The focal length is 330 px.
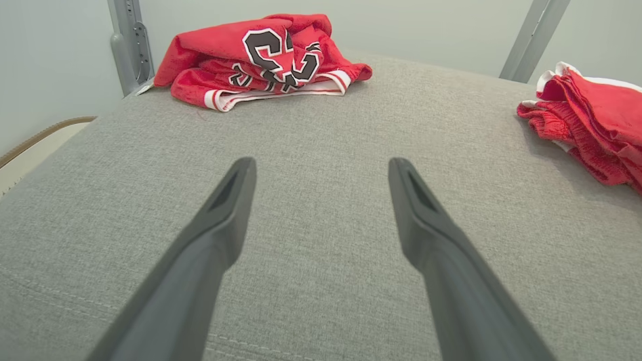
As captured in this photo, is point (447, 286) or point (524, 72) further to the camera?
point (524, 72)

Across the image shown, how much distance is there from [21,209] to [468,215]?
355 mm

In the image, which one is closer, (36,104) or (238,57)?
(238,57)

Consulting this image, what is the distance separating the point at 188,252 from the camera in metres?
0.07

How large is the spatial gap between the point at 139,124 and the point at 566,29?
0.90 meters

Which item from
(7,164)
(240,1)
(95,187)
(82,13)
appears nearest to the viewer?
(95,187)

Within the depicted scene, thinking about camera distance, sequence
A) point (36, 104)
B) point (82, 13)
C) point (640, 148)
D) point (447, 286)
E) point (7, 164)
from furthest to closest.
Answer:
point (82, 13), point (36, 104), point (7, 164), point (640, 148), point (447, 286)

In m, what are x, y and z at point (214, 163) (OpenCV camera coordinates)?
(-0.093, -0.015, 0.287)

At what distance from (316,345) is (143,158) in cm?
20.9

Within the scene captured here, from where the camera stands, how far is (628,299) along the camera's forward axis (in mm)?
242

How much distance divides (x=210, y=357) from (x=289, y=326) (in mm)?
52

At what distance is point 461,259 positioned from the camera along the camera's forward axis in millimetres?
73

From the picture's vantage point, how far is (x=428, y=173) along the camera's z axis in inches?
11.95

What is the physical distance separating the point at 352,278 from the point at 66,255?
7.85 inches

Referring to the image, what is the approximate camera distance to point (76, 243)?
0.23 meters

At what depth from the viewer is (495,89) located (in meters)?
0.47

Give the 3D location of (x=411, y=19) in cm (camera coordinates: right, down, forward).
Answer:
(21.8, -38.8, 76.8)

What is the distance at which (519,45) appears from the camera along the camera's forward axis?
767mm

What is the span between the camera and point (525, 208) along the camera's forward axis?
0.942ft

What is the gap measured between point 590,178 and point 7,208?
0.52 meters

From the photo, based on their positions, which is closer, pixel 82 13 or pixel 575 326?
pixel 575 326

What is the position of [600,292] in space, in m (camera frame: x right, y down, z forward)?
(0.201, 0.081, 0.243)

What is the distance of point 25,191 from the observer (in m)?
0.26
